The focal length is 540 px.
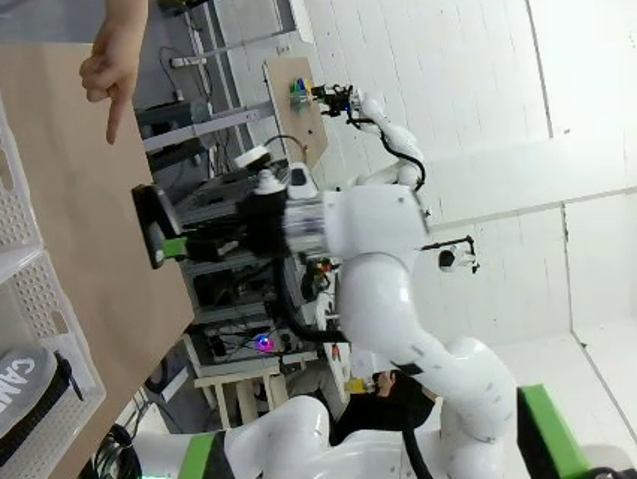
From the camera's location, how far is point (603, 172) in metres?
3.817

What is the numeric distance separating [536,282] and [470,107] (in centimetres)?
152.4

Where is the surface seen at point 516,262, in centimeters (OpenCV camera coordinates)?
(158.5, 17.7, 416.2)

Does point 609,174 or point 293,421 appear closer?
point 293,421

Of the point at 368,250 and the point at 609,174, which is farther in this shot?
the point at 609,174

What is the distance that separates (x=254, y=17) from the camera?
12.748 feet

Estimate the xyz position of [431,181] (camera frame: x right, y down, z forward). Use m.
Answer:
(0.856, -0.444, 4.076)

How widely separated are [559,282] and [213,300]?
284.3 centimetres

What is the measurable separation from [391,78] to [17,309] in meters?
3.610

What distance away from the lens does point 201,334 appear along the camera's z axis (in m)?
2.916

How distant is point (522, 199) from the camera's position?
4.001 metres

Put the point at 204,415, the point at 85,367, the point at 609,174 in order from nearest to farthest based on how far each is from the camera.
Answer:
the point at 85,367, the point at 204,415, the point at 609,174

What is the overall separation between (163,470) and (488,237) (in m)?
3.613

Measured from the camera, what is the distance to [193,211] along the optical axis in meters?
2.587

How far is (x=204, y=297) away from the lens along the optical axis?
114.87 inches

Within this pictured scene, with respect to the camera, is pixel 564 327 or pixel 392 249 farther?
pixel 564 327

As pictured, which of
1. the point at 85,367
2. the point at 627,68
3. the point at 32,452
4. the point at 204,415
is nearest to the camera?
the point at 32,452

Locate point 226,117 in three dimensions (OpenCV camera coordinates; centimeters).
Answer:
(-41.3, -54.3, 236.6)

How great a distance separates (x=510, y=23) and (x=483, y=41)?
0.247m

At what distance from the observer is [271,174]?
27.45 inches

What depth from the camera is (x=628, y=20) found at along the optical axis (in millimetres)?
3385

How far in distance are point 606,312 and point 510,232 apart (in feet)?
3.799

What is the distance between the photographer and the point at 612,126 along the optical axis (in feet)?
12.098
